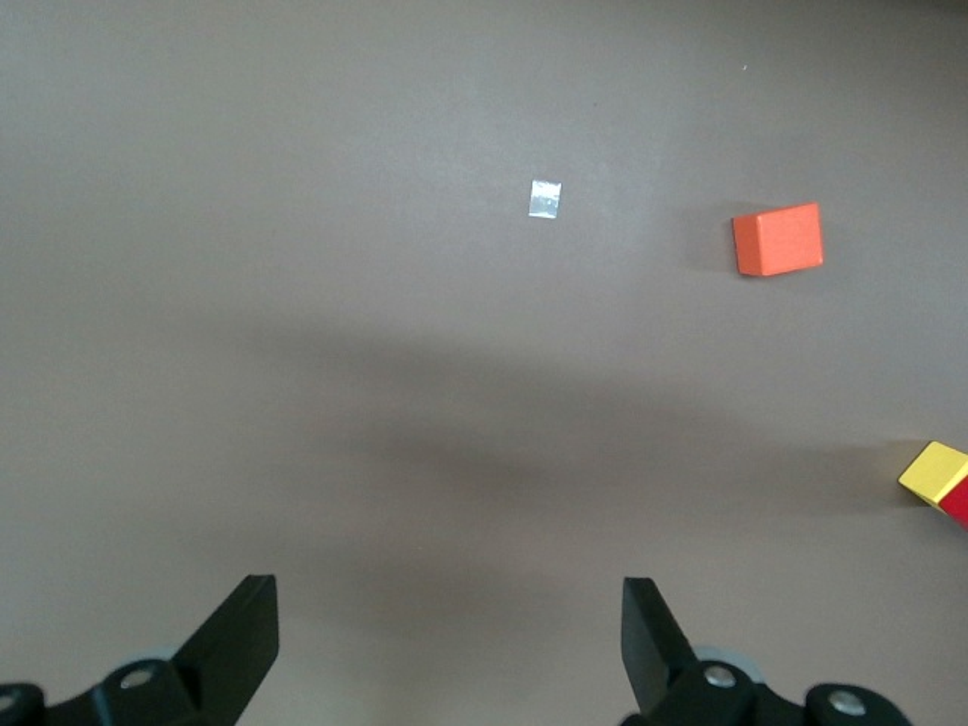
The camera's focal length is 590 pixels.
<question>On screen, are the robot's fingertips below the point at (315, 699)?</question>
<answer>no</answer>
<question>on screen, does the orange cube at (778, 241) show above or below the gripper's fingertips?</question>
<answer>above</answer>
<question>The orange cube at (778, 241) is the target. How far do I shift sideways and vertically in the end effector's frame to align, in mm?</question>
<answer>240 mm to the right, then 138 mm up</answer>
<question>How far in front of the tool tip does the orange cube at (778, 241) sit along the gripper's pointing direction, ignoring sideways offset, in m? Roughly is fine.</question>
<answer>0.31 m</answer>
